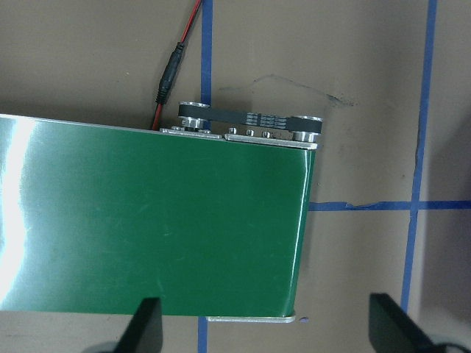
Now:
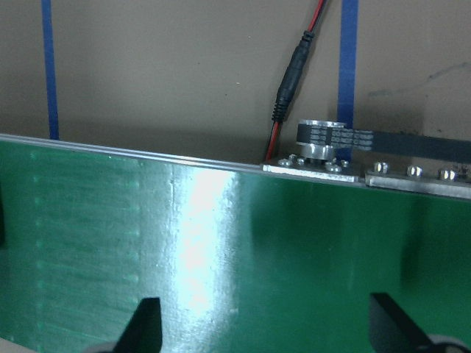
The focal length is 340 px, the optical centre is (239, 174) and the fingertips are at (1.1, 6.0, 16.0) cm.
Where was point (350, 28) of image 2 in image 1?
[207, 44]
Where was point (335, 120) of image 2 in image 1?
[203, 103]
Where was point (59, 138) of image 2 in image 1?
out of view
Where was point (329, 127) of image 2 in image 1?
[200, 107]
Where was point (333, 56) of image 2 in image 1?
[196, 62]
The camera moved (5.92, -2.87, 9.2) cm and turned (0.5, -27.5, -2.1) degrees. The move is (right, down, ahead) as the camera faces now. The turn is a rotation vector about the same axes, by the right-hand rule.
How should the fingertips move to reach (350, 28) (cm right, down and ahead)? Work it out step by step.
In image 1: (207, 44)
Lens distortion: small
With the camera's turn undone = (207, 44) rotated by (-0.5, 27.5, 2.1) degrees = (382, 39)
Disparity in x = 382 - 350 = 32 px
Pixels from centre = 382 - 239 = 143 px
Depth = (focal length * move right - pixels from centre * move ahead) / disparity = (340 * 5.92 - 143 * 9.2) / 32 = (2012.8 - 1315.6) / 32 = 697.2 / 32 = 21.8 cm
Right of the camera = (x - centre x) * depth / focal length = (350 - 239) * 21.8 / 340 = 7.1 cm
Down from the camera = (y - centre y) * depth / focal length = (28 - 174) * 21.8 / 340 = -9.4 cm
From the fingertips = (right, down, depth) - fingertips = (7.1, -9.4, 21.8) - (1.1, 6.0, 16.0) = (6.0, -15.4, 5.8) cm
Is that point where the fingertips would close? no
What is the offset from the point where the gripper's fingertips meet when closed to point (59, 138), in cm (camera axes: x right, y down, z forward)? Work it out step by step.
In image 1: out of view, so can't triangulate
Estimated depth ~ 29.9 cm
Right of the camera = (x - centre x) * depth / focal length = (59 - 239) * 29.9 / 340 = -15.8 cm
Down from the camera = (y - centre y) * depth / focal length = (138 - 174) * 29.9 / 340 = -3.2 cm
From the fingertips = (right, down, depth) - fingertips = (-15.8, -3.2, 29.9) - (1.1, 6.0, 16.0) = (-16.9, -9.2, 13.9) cm
Is that point where the fingertips would close? no
